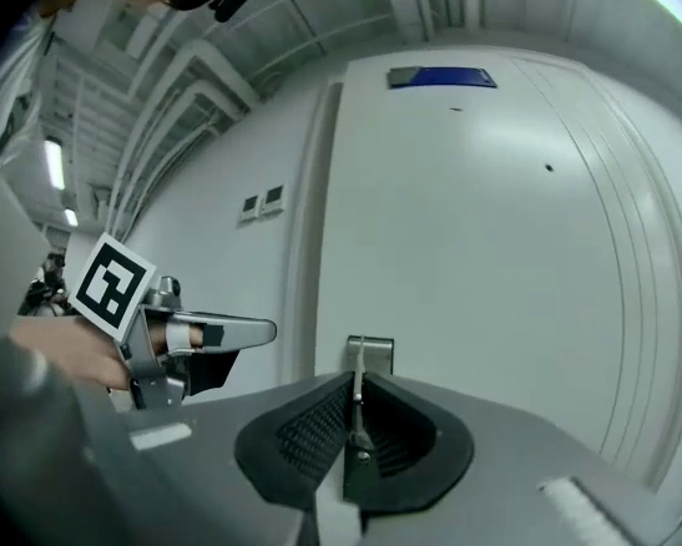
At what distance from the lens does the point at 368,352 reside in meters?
0.252

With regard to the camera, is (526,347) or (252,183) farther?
(252,183)

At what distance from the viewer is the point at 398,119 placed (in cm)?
33.2

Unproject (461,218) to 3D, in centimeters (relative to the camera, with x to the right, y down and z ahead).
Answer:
(18.6, -8.7, 25.3)

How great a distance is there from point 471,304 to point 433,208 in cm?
16.1

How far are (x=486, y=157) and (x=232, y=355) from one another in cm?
48.5

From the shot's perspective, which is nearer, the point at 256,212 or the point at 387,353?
the point at 387,353

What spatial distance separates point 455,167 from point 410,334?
11.54 inches

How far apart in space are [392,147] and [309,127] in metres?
0.368

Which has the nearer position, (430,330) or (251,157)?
(430,330)

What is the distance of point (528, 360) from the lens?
17.6 cm

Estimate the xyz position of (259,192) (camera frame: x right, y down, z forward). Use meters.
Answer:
(-0.261, -0.256, 0.565)

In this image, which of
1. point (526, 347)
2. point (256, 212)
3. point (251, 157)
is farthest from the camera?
point (251, 157)

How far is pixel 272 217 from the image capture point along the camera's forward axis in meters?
0.510

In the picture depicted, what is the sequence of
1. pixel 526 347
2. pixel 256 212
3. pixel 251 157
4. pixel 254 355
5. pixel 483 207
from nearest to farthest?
pixel 526 347 < pixel 483 207 < pixel 254 355 < pixel 256 212 < pixel 251 157

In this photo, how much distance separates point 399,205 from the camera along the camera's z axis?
0.972 feet

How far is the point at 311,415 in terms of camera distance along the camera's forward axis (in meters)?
0.061

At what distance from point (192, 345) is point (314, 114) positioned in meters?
0.726

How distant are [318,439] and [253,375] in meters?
0.465

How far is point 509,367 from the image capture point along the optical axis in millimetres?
186

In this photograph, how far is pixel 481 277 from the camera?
228 mm

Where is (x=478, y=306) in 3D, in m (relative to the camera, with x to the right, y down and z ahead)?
(0.192, 0.045, 0.222)

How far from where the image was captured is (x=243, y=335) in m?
0.170
